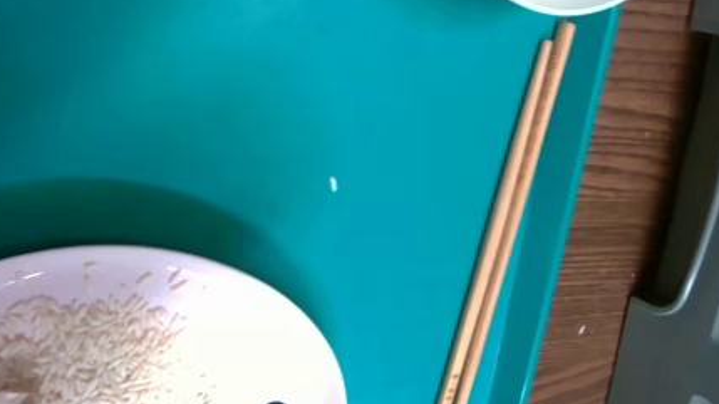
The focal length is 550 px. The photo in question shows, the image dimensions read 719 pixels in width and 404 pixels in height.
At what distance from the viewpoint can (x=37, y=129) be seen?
0.185m

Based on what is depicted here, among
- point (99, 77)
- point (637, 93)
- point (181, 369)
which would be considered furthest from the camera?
point (637, 93)

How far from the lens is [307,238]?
9.02 inches

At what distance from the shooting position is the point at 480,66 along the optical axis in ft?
0.753

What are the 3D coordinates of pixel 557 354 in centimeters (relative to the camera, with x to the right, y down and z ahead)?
(11.8, 9.1, 31.0)

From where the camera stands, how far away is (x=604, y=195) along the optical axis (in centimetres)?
28.1

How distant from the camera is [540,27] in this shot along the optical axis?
23.3cm

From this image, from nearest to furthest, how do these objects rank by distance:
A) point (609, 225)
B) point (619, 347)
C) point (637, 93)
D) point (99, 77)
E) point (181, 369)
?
1. point (99, 77)
2. point (181, 369)
3. point (637, 93)
4. point (609, 225)
5. point (619, 347)

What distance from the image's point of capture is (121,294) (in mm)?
200

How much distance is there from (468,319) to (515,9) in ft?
0.476

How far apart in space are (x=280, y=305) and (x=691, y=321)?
8.76 inches

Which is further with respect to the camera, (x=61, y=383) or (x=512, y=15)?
(x=512, y=15)

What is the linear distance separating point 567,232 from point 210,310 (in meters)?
0.168

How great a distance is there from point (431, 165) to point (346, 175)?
39 mm

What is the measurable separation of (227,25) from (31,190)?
0.280 feet

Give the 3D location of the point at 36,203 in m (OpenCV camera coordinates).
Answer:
(-0.108, 0.001, 0.192)

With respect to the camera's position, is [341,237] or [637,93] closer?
[341,237]

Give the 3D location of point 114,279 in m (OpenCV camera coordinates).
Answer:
(-0.085, 0.027, 0.197)

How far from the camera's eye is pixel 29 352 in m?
0.198

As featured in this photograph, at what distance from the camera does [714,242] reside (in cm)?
26.2

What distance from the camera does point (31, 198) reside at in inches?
7.53

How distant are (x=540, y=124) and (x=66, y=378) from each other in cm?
21.6

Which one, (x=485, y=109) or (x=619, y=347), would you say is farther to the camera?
(x=619, y=347)
